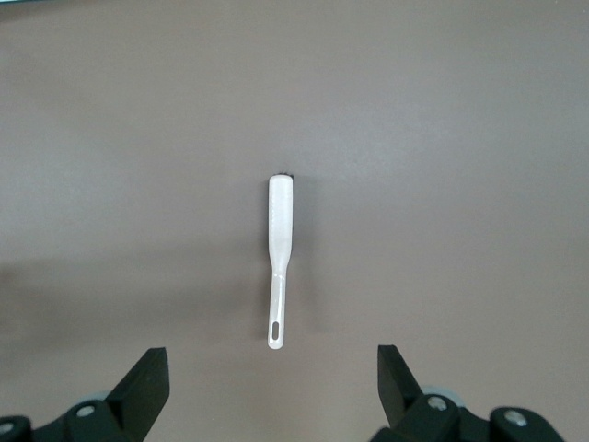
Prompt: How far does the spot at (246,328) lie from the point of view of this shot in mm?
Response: 639 mm

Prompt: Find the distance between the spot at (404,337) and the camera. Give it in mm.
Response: 634 mm

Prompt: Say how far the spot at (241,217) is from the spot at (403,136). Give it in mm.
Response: 309 mm

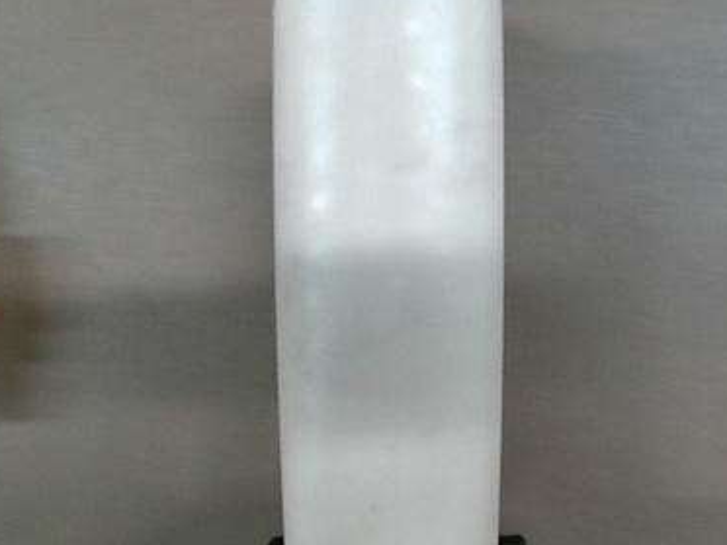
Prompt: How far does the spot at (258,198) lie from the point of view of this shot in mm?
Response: 185 mm

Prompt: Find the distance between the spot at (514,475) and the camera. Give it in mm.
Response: 181 mm

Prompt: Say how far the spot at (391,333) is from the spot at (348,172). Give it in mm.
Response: 23 mm

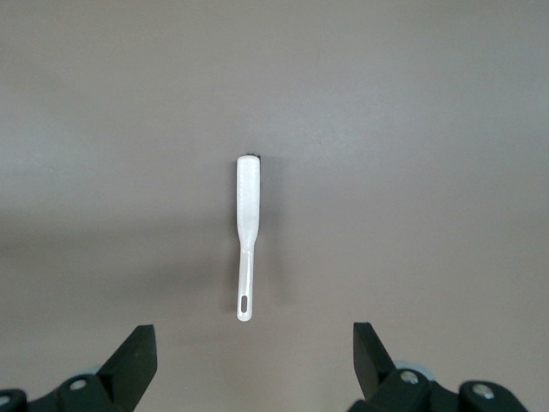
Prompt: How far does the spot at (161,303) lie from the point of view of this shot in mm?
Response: 634 mm

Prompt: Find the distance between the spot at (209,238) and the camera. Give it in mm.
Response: 620 mm

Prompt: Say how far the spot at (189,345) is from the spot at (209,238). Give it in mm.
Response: 215 mm

